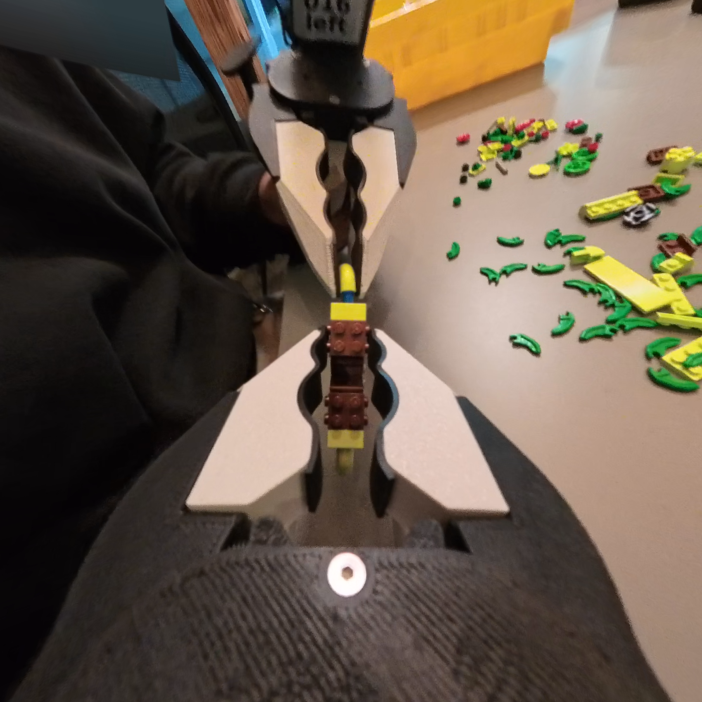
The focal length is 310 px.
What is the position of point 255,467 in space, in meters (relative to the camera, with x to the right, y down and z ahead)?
(-0.022, 0.027, 0.070)

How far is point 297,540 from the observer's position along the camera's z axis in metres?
0.158

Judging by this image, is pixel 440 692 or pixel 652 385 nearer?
pixel 440 692

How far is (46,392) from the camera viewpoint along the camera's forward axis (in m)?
0.136

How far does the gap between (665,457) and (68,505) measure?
266 mm

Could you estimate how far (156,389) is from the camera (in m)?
0.177

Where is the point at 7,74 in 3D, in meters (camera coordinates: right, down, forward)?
(-0.196, -0.158, 0.181)

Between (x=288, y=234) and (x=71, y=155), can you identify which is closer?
(x=71, y=155)

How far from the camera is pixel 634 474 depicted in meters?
0.136

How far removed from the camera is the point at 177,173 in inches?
12.07

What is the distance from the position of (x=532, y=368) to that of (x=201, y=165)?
0.343 m

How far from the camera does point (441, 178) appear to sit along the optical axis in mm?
330

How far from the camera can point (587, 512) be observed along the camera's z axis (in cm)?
13.3

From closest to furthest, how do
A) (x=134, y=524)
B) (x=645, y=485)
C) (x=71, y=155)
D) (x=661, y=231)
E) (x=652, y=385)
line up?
(x=134, y=524) < (x=645, y=485) < (x=652, y=385) < (x=71, y=155) < (x=661, y=231)

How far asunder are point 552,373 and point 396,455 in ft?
0.467

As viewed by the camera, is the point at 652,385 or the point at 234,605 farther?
the point at 652,385

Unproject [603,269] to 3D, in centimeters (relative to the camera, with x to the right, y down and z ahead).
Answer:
(15.9, -5.1, 20.1)

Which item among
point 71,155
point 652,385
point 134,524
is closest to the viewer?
point 134,524

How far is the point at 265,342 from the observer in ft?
0.916

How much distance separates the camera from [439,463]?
0.236 feet

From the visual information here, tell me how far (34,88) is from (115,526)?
276mm

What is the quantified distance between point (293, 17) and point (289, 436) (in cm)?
22.7

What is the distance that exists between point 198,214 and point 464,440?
0.328 meters
